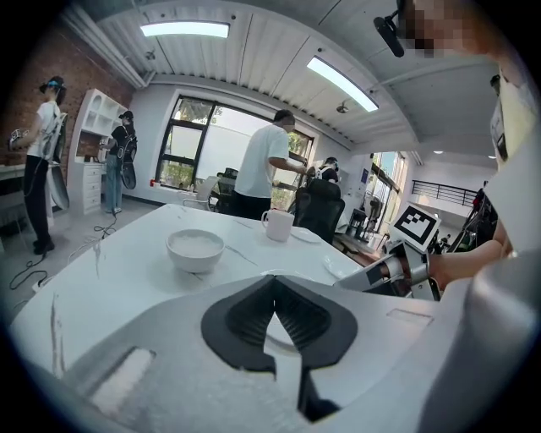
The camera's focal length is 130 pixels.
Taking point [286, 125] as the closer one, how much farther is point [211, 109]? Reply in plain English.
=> 3.8 feet, approximately.
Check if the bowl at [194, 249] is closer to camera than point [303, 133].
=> Yes
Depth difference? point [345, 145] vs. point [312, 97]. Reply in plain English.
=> By about 3.6 feet.
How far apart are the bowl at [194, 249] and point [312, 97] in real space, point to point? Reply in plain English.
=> I'd say 10.2 feet.
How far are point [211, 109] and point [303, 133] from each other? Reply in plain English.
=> Around 7.7 feet.
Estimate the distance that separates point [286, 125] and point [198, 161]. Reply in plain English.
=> About 7.5 feet apart.
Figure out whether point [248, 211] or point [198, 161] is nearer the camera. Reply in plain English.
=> Point [248, 211] is nearer the lens.
